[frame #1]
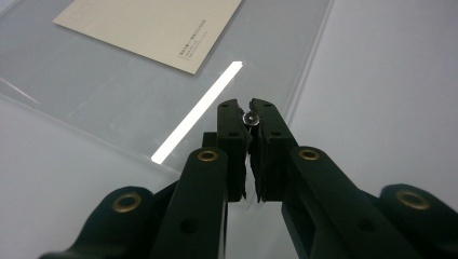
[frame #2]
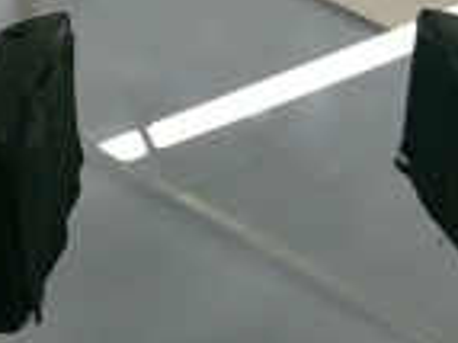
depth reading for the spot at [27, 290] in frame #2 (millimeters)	84
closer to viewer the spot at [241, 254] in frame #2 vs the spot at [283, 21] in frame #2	spot at [241, 254] in frame #2
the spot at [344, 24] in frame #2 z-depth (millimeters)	186
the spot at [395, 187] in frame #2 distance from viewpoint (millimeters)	167
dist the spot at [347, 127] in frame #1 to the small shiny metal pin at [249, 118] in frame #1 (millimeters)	89
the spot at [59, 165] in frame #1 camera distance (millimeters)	143
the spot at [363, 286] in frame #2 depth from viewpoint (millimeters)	157
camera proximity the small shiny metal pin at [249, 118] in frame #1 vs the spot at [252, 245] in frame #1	small shiny metal pin at [249, 118] in frame #1
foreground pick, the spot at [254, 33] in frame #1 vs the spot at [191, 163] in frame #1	spot at [191, 163] in frame #1
